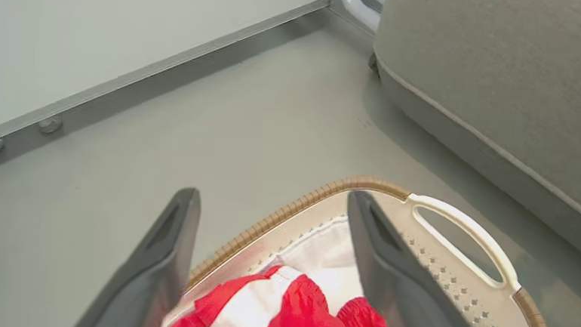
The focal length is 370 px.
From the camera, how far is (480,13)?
391 millimetres

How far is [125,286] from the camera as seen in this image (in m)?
0.071

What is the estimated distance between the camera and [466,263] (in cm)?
32.3

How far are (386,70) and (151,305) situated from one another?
1.673 ft

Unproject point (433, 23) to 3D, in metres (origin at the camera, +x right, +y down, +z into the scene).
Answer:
(0.163, -0.160, 0.439)

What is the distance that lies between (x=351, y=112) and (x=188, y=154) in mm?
279

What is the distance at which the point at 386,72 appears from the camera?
530 mm

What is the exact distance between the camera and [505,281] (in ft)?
0.997

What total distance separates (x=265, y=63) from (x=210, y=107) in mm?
152

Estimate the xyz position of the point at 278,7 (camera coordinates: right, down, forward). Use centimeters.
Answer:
(-2.3, -28.0, 67.0)

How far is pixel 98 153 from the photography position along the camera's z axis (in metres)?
0.563

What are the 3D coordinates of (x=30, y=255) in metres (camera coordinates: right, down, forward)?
(-0.343, 0.121, 0.453)

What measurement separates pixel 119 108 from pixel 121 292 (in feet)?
2.061

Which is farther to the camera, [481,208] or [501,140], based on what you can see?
[481,208]

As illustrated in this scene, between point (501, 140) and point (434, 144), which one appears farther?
point (434, 144)

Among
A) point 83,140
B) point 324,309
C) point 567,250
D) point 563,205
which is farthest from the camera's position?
point 83,140

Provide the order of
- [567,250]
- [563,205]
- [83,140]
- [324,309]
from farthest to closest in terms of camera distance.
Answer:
[83,140]
[567,250]
[563,205]
[324,309]

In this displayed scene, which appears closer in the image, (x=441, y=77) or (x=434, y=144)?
(x=441, y=77)

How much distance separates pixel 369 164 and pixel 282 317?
0.322 meters

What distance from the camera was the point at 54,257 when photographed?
1.486 feet

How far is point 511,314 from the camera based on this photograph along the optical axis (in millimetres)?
306

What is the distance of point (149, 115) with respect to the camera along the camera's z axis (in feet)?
2.025

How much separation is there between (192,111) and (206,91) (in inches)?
2.07
